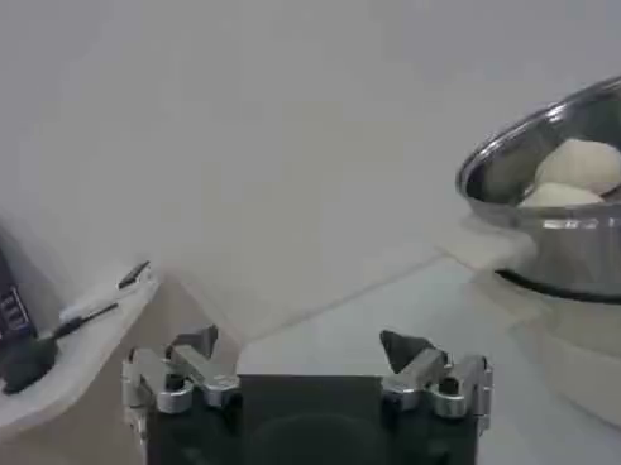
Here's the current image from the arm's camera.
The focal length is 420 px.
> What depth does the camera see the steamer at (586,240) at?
Close to 10.7in.
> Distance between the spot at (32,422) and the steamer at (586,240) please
About 21.3in apart.
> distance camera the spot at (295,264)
Roughly 29.9in.
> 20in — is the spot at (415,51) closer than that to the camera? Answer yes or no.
no
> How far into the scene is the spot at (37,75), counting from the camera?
I'd say 26.0in.
